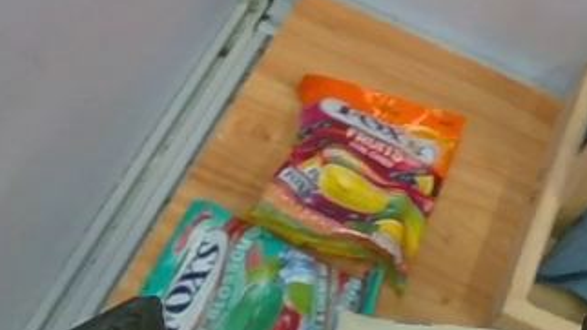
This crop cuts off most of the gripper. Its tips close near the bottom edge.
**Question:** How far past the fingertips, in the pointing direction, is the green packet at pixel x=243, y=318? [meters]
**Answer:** 0.170 meters

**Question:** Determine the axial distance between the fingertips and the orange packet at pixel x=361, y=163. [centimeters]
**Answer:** 29.0 centimeters

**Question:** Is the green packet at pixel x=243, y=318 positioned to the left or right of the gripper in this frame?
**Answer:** Left

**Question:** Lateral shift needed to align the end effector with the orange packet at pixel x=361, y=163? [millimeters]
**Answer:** Left: 13 millimeters

